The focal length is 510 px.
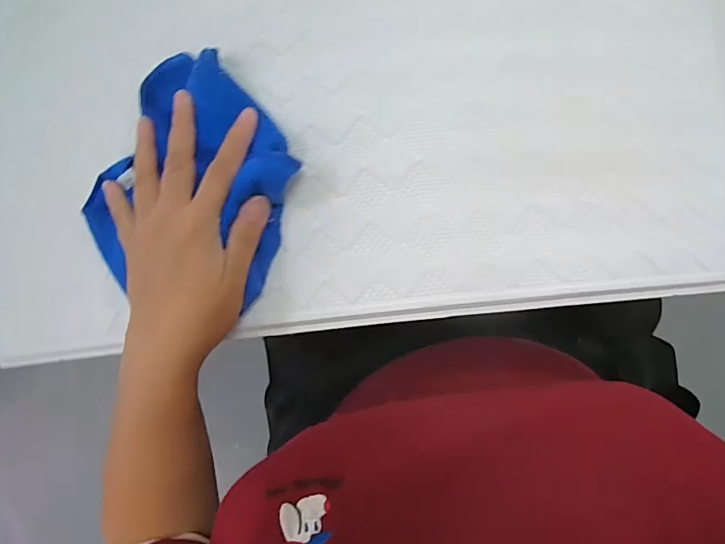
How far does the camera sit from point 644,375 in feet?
1.46

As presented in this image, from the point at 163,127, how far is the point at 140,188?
0.04m

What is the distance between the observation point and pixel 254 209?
0.29m

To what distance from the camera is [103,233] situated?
323mm

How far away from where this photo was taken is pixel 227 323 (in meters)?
0.29

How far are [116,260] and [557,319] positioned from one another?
1.239 feet

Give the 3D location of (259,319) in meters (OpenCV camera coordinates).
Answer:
(-0.065, 0.028, 0.318)

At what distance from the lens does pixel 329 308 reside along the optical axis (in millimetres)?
308

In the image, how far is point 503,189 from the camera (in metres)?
0.29

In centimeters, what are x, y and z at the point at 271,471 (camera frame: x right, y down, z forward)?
(-4.9, 9.7, 24.1)

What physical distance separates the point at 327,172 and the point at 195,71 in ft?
0.36

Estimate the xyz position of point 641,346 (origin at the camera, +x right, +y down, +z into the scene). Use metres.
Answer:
(0.281, 0.073, 0.461)

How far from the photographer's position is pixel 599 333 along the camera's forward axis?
17.75 inches

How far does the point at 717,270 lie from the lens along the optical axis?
0.860 feet

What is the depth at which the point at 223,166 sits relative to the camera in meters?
0.29
